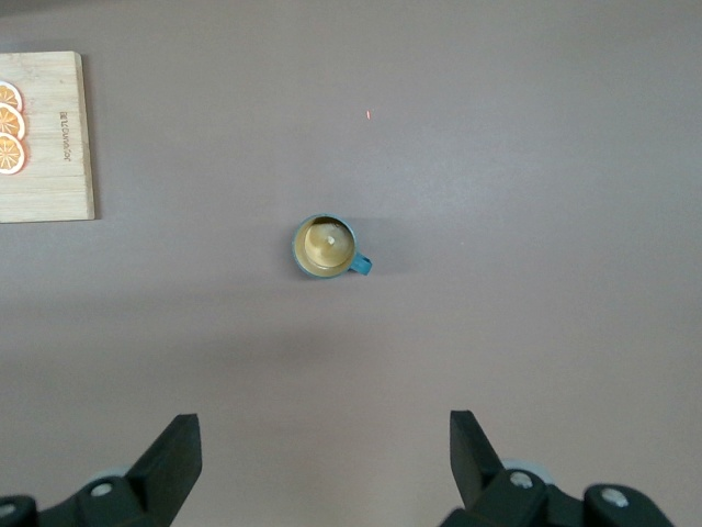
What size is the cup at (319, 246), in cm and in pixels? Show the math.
Real span ≈ 9.2 cm
Endpoints: (292, 249), (356, 243)
Span in pixels = √((356 - 292)² + (249 - 243)²) = 64 px
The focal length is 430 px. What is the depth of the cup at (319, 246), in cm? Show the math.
Depth = focal length · real span / span in pixels = 430 · 9.2 / 64 = 61.8 cm
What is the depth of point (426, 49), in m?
0.60
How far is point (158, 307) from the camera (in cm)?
64.4
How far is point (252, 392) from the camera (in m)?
0.65
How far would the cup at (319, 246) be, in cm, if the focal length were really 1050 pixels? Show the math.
Depth = focal length · real span / span in pixels = 1050 · 9.2 / 64 = 150.9 cm
